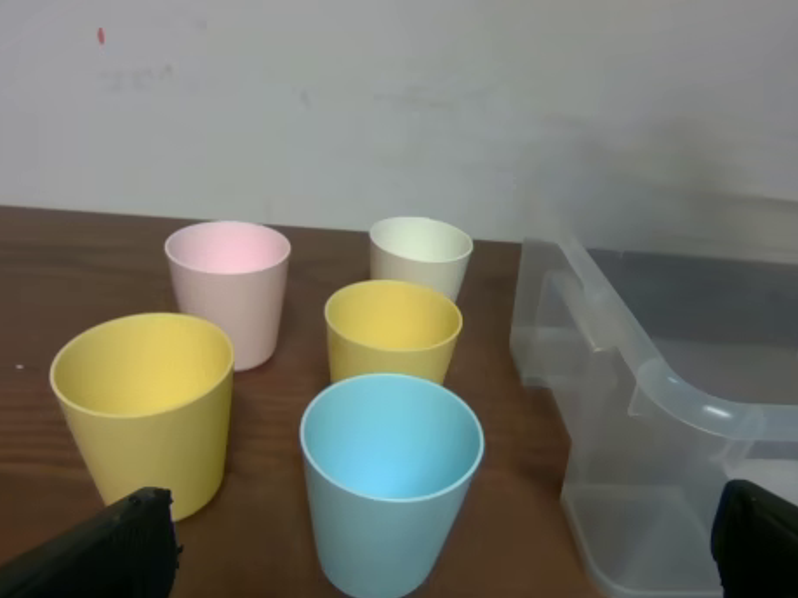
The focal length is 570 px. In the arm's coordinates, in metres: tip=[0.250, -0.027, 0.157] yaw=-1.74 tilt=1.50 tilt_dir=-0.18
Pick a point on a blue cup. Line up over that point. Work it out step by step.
Blue cup: at (392, 433)
Going straight down, the gripper lands: below the picture
Gap right in the picture: about -0.002 m
Gap up in the picture: about 0.144 m
Picture right, in the arm's axes = (cos(yaw), sin(yaw)) = (cos(-1.74), sin(-1.74)) = (-0.168, -0.986)
Picture up, in the arm's axes = (-sin(yaw), cos(yaw)) = (0.986, -0.168)
Move = gap right * picture right + gap up * picture up = -0.002 * (-0.168, -0.986) + 0.144 * (0.986, -0.168) = (0.142, -0.022) m
Target = tip + move = (0.250, -0.027) + (0.142, -0.022) = (0.392, -0.049) m
Length of the move = sqrt(0.142^2 + (-0.022)^2) = 0.144 m
Already lined up (within 0.02 m)? 0.144 >= 0.02, so no
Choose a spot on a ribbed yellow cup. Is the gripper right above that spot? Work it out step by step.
Ribbed yellow cup: at (141, 372)
Going straight down, the gripper lands: below the picture
Gap right in the picture: about -0.134 m
Gap up in the picture: about 0.170 m
Picture right, in the arm's axes = (cos(yaw), sin(yaw)) = (cos(-1.74), sin(-1.74)) = (-0.168, -0.986)
Picture up, in the arm's axes = (-sin(yaw), cos(yaw)) = (0.986, -0.168)
Move = gap right * picture right + gap up * picture up = -0.134 * (-0.168, -0.986) + 0.170 * (0.986, -0.168) = (0.190, 0.104) m
Target = tip + move = (0.250, -0.027) + (0.190, 0.104) = (0.440, 0.077) m
Length of the move = sqrt(0.190^2 + 0.104^2) = 0.217 m
Lined up (within 0.02 m)? 0.217 >= 0.02, so no
